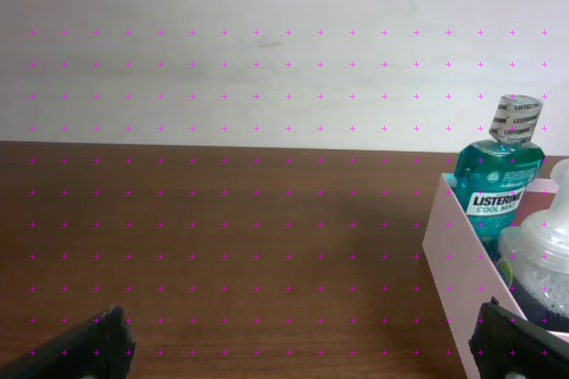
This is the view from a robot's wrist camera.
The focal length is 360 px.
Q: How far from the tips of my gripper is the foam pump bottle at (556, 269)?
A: approx. 19.5 cm
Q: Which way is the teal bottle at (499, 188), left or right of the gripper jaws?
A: right
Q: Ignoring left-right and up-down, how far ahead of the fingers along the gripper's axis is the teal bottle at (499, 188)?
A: approx. 21.4 cm
